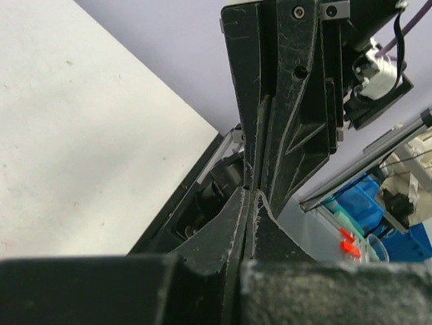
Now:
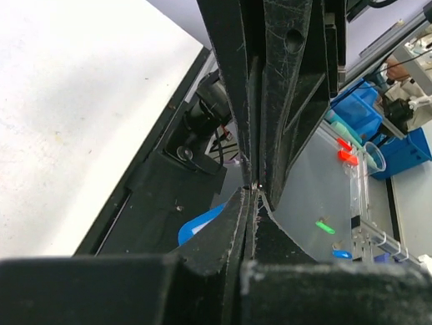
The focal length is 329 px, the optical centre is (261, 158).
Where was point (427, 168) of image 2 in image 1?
[430, 265]
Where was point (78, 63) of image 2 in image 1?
[105, 141]
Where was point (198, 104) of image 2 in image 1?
[210, 185]
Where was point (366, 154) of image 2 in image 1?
[369, 247]
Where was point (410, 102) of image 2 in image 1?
[410, 196]
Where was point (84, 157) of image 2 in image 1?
[97, 229]
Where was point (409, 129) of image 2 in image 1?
[411, 224]
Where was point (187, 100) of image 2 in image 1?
[199, 181]
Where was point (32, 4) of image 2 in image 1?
[75, 88]
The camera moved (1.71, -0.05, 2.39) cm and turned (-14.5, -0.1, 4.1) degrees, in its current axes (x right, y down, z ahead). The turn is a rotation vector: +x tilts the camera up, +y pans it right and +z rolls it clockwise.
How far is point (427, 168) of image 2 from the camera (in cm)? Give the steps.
Same point in image 1: (430, 265)
Lens distortion: small
With the camera's turn undone = (430, 265) rotated by (14.5, 0.1, -4.1) degrees = (427, 167)
Shift in y = 167 - 168 = -1 px, too small to triangulate
Depth: about 265.0 cm
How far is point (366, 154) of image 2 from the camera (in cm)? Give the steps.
Same point in image 1: (369, 247)
Lens distortion: small
With the camera's turn undone = (369, 247) rotated by (14.5, 0.1, -4.1) degrees = (369, 154)
Shift in x = 369 - 366 = 3 px, too small to triangulate
Depth: about 97.8 cm
